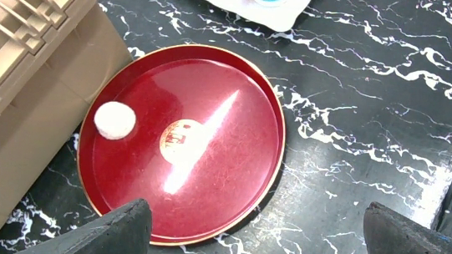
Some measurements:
in this photo, which way does the red plate seen at (195, 160) have to slide to end up at the round white pastry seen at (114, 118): right or left?
Answer:
left
The round white pastry wider than 5.1 inches?
Answer:
no
Given the round white pastry, is the red plate seen at (195, 160) down or up from it in the picture?
Answer:
down
